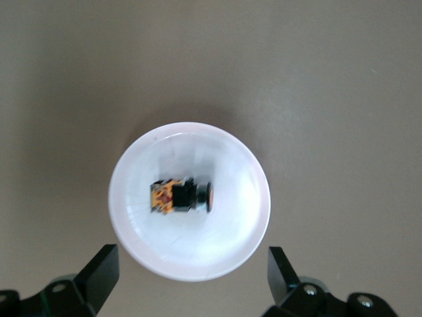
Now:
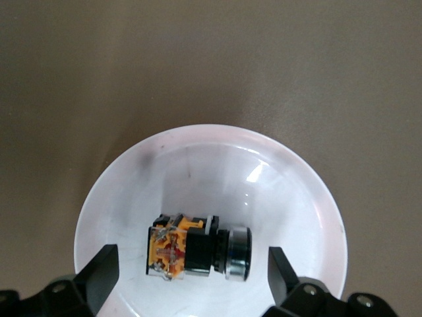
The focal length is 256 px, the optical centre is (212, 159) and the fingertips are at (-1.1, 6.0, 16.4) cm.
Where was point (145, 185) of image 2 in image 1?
[148, 162]
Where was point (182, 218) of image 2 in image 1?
[171, 180]
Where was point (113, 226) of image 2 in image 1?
[131, 190]
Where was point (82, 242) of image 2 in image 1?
[112, 201]
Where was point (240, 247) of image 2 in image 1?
[203, 193]
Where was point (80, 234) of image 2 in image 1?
[111, 196]
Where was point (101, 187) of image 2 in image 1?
[121, 166]
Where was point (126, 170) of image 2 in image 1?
[135, 155]
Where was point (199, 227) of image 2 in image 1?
[180, 183]
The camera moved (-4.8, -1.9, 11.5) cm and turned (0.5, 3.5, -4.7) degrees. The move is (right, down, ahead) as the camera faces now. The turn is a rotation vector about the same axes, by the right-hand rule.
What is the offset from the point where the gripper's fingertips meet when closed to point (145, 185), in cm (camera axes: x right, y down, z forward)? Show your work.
Same point in image 1: (148, 162)
Lens distortion: small
With the camera's turn undone = (148, 162) rotated by (-0.5, -3.5, 4.7) degrees = (131, 158)
Parallax in y = 158 - 185 = -27 px
Pixels from centre = 158 - 159 = -1 px
Depth = (focal length × move down - pixels from centre × move ahead) / parallax = (256 × (-1.9) - (-1) × 11.5) / (-27) = (-486.4 - (-11.5)) / (-27) = -474.9 / (-27) = 17.6 cm
Right of the camera = (x - centre x) × depth / focal length = (145 - 212) × 17.6 / 256 = -4.6 cm
Down from the camera = (y - centre y) × depth / focal length = (185 - 159) × 17.6 / 256 = 1.8 cm
From the fingertips = (right, down, depth) - fingertips = (-4.6, 1.8, 17.6) - (-1.1, 6.0, 16.4) = (-3.5, -4.2, 1.2) cm
Between the fingers? no
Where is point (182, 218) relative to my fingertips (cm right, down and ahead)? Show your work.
Same point in image 1: (171, 180)
Lens distortion: small
With the camera's turn undone = (171, 180) rotated by (-0.5, -3.5, 4.7) degrees = (153, 178)
Parallax in y = 178 - 218 = -40 px
Pixels from centre = 178 - 159 = 19 px
Depth = (focal length × move down - pixels from centre × move ahead) / parallax = (256 × (-1.9) - 19 × 11.5) / (-40) = (-486.4 - 218.5) / (-40) = -704.9 / (-40) = 17.6 cm
Right of the camera = (x - centre x) × depth / focal length = (182 - 212) × 17.6 / 256 = -2.1 cm
Down from the camera = (y - centre y) × depth / focal length = (218 - 159) × 17.6 / 256 = 4.1 cm
From the fingertips = (right, down, depth) - fingertips = (-2.1, 4.1, 17.6) - (-1.1, 6.0, 16.4) = (-1.0, -1.9, 1.2) cm
Between the fingers? maybe
